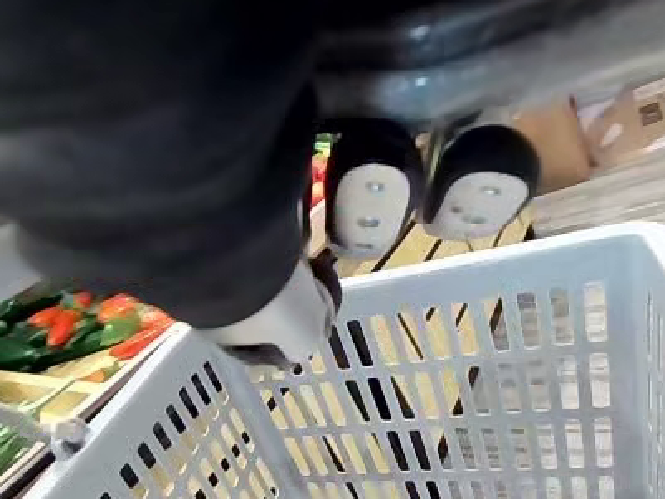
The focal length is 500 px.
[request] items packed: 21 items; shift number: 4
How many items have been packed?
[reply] 21 items have been packed.
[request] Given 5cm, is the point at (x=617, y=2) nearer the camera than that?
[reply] nope
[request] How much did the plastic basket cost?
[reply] The photo doesn't show what the basket cost, so I can't tell.
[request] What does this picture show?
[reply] It shows a black and white gripper above a pale slotted plastic basket, with red and green vegetables in a crate beside it.
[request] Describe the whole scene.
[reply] A pale plastic basket with slotted sides fills the lower part of the view, and black and white gripper parts reach in above it. Red and green vegetables sit in a wooden crate on the left. Yellowish wooden slats show through the basket, and there is some brown cardboard at the upper right.
